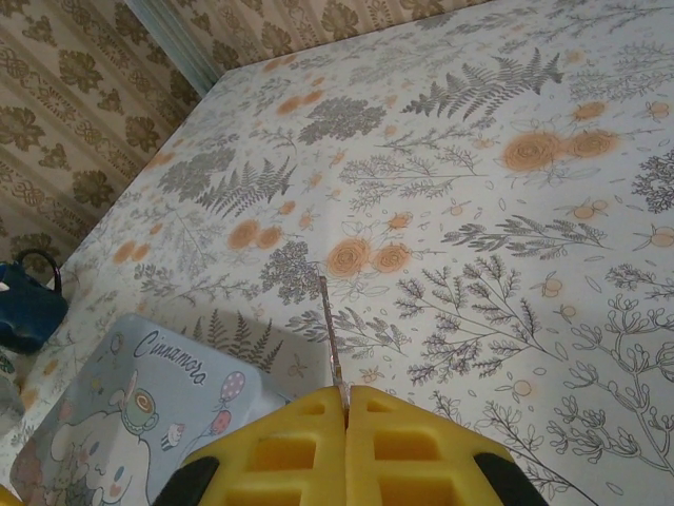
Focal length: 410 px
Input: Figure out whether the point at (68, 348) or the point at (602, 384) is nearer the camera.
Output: The point at (602, 384).
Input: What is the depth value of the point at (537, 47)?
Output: Around 40.8 cm.
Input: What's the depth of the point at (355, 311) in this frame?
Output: Around 31.7 cm.
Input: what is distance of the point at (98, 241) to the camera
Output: Around 61.4 cm.
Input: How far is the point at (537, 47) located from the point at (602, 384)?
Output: Around 34.1 cm.
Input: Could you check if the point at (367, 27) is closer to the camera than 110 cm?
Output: Yes.
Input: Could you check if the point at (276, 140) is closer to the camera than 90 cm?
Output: Yes.
